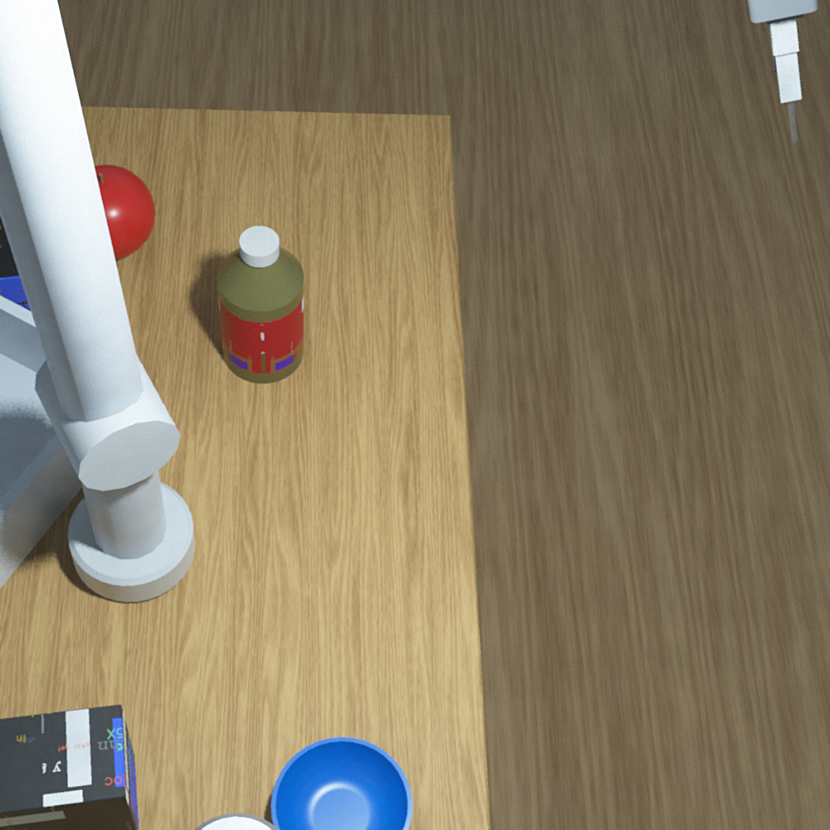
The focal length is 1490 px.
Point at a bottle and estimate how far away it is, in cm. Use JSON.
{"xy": [261, 308], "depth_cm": 115.1}
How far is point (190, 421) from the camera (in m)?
1.211
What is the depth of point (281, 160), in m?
1.370
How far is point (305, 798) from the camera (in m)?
1.041
